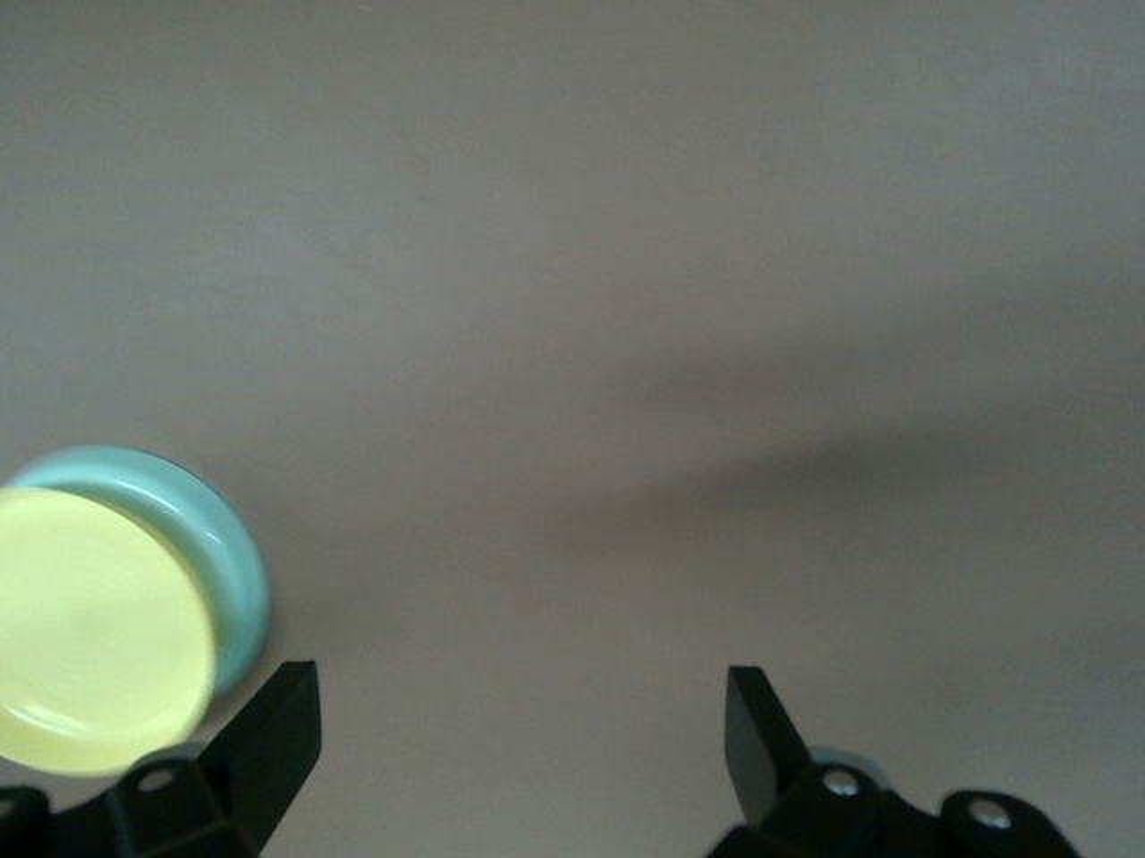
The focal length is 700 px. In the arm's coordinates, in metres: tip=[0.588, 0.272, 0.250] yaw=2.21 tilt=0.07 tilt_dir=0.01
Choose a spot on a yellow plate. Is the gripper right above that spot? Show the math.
Yellow plate: at (90, 626)
Where the gripper would land: (573, 457)
Offset right in the image ≈ -0.276 m
Offset up in the image ≈ -0.089 m
Image right, in the arm's axes = (cos(yaw), sin(yaw)) = (cos(2.21), sin(2.21)) = (-0.597, 0.803)
Image up, in the arm's axes = (-sin(yaw), cos(yaw)) = (-0.803, -0.597)
Move = offset right × image right + offset up × image up = -0.276 × (-0.597, 0.803) + (-0.089) × (-0.803, -0.597) = (0.236, -0.168) m
Target = tip + move = (0.588, 0.272) + (0.236, -0.168) = (0.824, 0.104) m
Distance to move = √(0.236² + (-0.168)²) = 0.290 m
Lined up (within 0.02 m)? 0.290 ≥ 0.02, so no
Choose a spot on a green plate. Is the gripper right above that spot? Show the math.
Green plate: at (217, 535)
Where the gripper would land: (573, 457)
Offset right in the image ≈ -0.210 m
Offset up in the image ≈ -0.042 m
Image right, in the arm's axes = (cos(yaw), sin(yaw)) = (cos(2.21), sin(2.21)) = (-0.597, 0.803)
Image up, in the arm's axes = (-sin(yaw), cos(yaw)) = (-0.803, -0.597)
Move = offset right × image right + offset up × image up = -0.210 × (-0.597, 0.803) + (-0.042) × (-0.803, -0.597) = (0.159, -0.144) m
Target = tip + move = (0.588, 0.272) + (0.159, -0.144) = (0.747, 0.128) m
Distance to move = √(0.159² + (-0.144)²) = 0.215 m
Lined up (within 0.02 m)? 0.215 ≥ 0.02, so no
